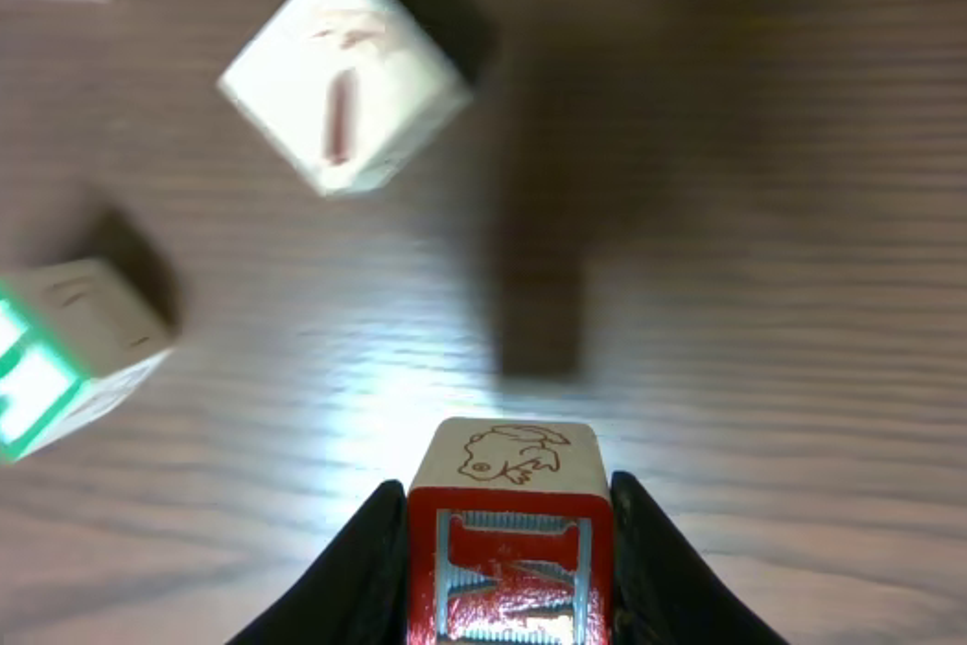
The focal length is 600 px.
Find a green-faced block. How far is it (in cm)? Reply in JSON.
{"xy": [54, 340], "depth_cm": 12.3}
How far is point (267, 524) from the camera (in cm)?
16.2
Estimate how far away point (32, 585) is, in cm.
17.2
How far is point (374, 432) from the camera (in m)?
0.154
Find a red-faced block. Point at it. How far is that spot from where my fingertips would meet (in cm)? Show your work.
Where the fingertips would meet: pixel (496, 530), depth ≈ 9.5 cm
Red-faced block: pixel (509, 494), depth ≈ 8.0 cm
Ahead = object depth - fingertip depth = 8.0 - 9.5 = -1.5 cm
Right of the fingertips ≈ 0.2 cm
Down from the fingertips ≈ -1.0 cm
Total distance = sqrt(ahead^2 + right^2 + down^2) = sqrt((-1.5)^2 + 0.2^2 + (-1.0)^2) = 1.8 cm
